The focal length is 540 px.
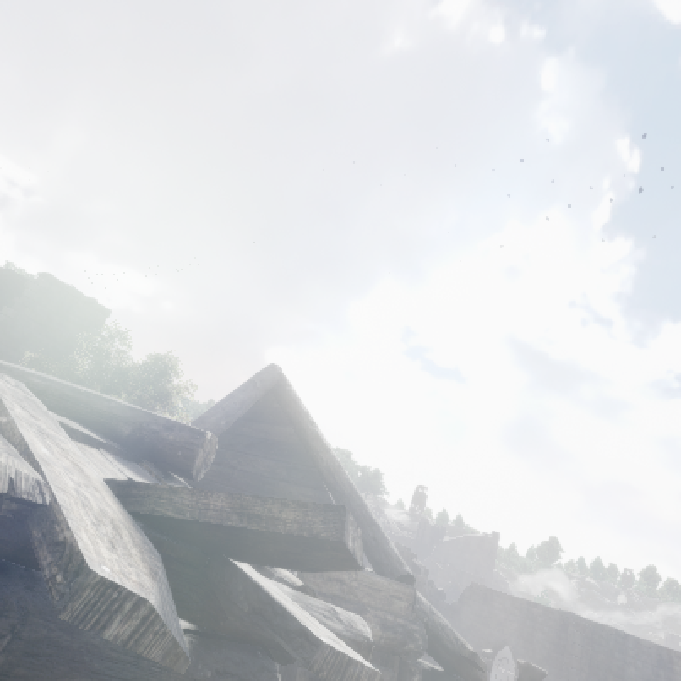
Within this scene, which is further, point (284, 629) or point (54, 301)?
point (54, 301)

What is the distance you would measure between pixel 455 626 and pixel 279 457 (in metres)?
35.9

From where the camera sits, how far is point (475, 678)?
9.08 metres

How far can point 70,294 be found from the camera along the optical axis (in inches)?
1034

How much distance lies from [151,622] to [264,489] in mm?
9106

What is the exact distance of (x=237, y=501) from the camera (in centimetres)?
228

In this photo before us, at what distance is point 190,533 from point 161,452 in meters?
2.29

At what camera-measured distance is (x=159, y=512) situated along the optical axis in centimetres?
237

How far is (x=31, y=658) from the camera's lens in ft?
6.98

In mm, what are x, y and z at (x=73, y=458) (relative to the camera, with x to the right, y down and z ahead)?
(-1313, 577, 2543)

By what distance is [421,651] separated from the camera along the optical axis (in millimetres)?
7784

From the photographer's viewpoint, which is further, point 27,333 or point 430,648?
point 27,333

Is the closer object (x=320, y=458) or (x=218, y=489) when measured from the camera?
(x=320, y=458)

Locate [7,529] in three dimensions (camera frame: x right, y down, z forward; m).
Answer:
(-1.26, 0.71, 1.95)

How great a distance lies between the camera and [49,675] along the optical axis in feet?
7.19

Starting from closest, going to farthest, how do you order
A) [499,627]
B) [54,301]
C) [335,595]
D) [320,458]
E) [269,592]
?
[269,592], [335,595], [320,458], [54,301], [499,627]

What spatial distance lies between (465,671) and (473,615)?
115 ft

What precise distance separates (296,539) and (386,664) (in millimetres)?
6289

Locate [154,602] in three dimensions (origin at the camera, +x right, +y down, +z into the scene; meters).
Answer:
(-0.55, 0.76, 1.58)

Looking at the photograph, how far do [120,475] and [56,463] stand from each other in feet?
4.17

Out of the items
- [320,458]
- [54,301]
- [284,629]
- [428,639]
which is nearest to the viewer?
[284,629]

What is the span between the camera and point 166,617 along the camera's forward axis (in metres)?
1.63

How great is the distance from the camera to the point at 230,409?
9.55 metres
